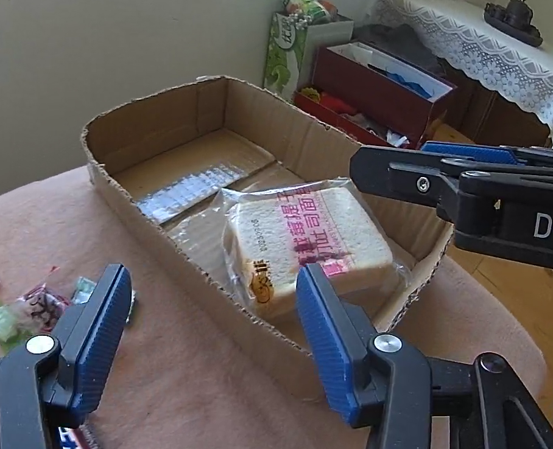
Question: In terms of distance to the camera, which is greater: the surface at column 503, row 240 or the surface at column 195, row 242? Return JSON.
Answer: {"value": "surface at column 195, row 242"}

Question: In terms of distance to the camera, which is greater: the surface at column 9, row 218 or the surface at column 359, row 167? Return JSON.
Answer: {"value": "surface at column 9, row 218"}

Question: In terms of distance to the camera, which is greater: the surface at column 235, row 343 or the surface at column 466, row 313? Return JSON.
Answer: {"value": "surface at column 466, row 313"}

Question: What distance separates the surface at column 42, row 193 from the camera? Use centimeters. Return JSON.
Answer: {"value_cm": 28.2}

Question: How much is the distance from the surface at column 42, row 193 to the surface at column 235, row 343? Use centimeters. Return JSON.
Answer: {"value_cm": 21.2}

Question: Give me the direct distance from the surface at column 195, row 242 to the surface at column 9, row 218. Use centimeters. Return JSON.
Answer: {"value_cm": 16.3}

